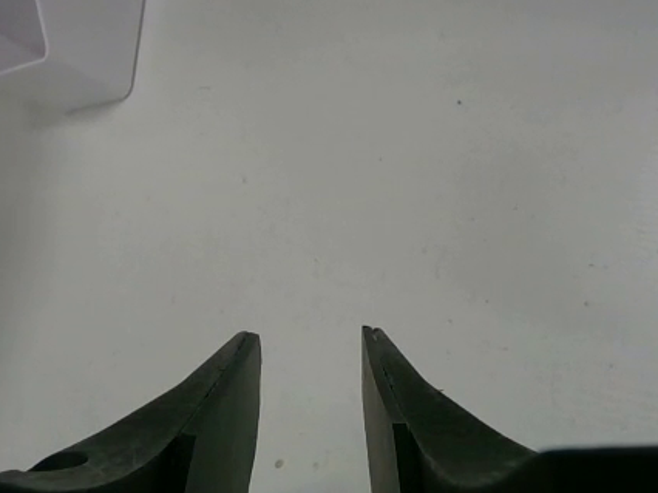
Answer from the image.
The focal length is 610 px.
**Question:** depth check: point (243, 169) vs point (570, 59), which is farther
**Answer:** point (243, 169)

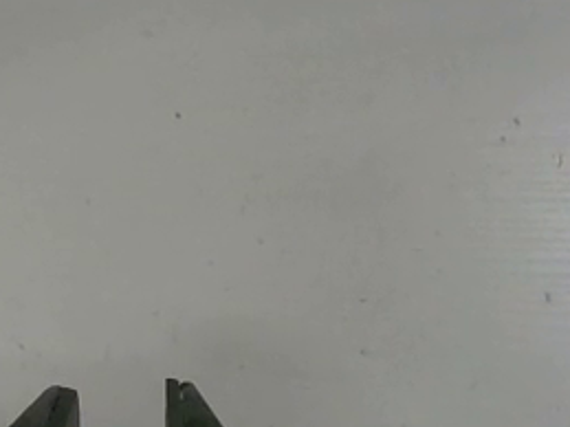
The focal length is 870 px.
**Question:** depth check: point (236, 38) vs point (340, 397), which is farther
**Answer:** point (236, 38)

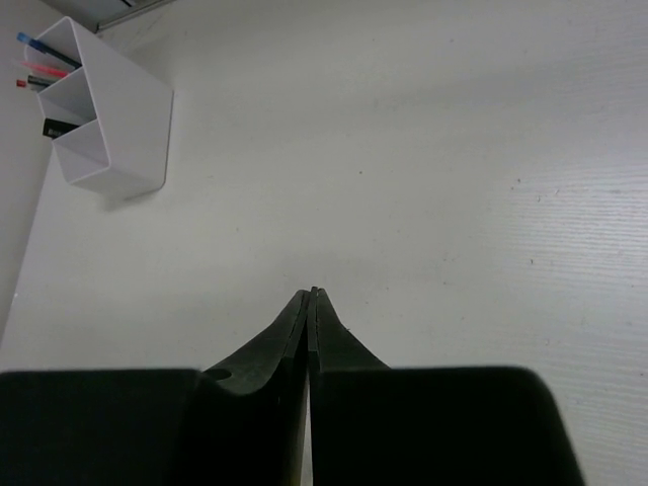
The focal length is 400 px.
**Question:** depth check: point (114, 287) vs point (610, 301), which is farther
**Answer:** point (114, 287)

